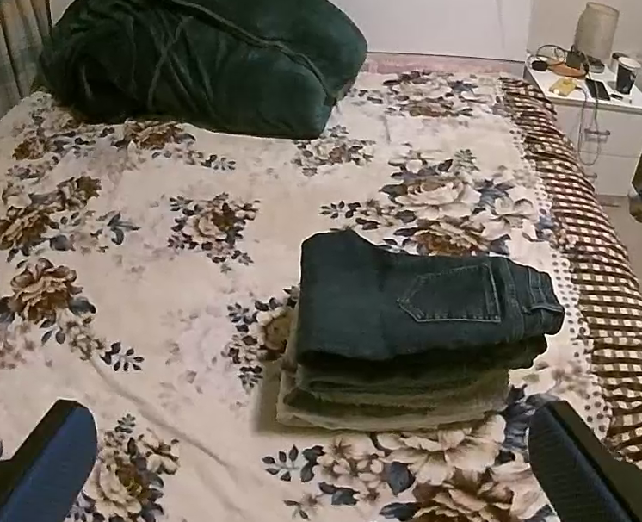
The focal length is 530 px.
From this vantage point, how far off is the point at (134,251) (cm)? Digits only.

105.0

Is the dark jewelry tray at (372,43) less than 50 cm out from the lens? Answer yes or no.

no dark jewelry tray visible

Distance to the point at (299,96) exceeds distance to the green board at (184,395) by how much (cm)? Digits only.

not in the image

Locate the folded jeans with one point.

(425,297)

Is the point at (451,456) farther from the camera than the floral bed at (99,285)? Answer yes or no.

no

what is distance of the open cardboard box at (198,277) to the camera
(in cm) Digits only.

open cardboard box not visible

